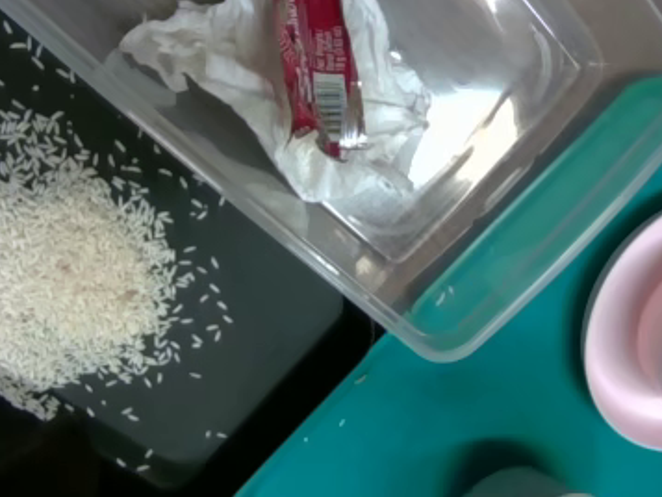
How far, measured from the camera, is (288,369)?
0.367 metres

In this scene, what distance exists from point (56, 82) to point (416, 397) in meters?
0.271

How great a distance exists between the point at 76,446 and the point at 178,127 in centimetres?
20.1

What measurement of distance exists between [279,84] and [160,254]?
123mm

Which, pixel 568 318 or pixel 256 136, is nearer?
pixel 256 136

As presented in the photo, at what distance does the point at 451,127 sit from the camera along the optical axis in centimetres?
33.3

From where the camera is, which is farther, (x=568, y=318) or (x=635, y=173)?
(x=568, y=318)

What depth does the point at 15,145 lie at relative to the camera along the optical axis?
312 mm

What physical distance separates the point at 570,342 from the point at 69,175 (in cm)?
31.5

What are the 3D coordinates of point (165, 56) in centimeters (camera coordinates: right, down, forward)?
(-7.0, -8.2, 26.2)

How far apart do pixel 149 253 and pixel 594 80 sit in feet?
0.881

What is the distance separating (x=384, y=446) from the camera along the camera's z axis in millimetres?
392

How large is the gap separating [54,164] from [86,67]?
0.367 feet

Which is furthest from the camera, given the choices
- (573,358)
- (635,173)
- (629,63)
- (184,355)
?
(573,358)

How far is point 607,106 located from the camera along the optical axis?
0.330 meters

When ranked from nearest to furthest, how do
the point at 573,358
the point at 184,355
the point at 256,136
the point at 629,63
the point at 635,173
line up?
the point at 635,173, the point at 256,136, the point at 629,63, the point at 184,355, the point at 573,358

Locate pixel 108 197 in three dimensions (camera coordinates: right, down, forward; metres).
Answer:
(-0.115, -0.027, 0.325)

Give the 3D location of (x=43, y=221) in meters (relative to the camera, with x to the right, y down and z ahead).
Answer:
(-0.147, -0.014, 0.324)

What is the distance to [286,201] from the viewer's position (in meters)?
0.306

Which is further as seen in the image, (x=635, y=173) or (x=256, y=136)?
(x=256, y=136)

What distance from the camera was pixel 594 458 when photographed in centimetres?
41.9

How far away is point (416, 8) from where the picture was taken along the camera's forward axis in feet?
1.026

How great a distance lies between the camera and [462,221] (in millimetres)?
347
